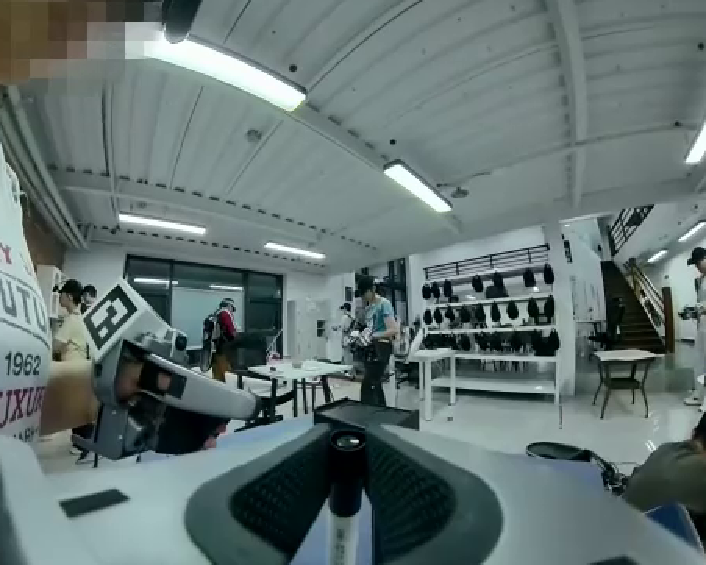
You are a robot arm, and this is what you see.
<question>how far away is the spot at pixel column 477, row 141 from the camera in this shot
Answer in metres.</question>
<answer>2.02 meters</answer>
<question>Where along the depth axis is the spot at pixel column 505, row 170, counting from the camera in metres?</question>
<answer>2.10 meters</answer>
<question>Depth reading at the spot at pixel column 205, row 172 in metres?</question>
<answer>2.24 meters</answer>
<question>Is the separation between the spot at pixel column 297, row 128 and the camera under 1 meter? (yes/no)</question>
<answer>no</answer>
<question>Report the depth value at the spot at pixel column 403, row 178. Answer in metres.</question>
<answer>2.10 meters</answer>
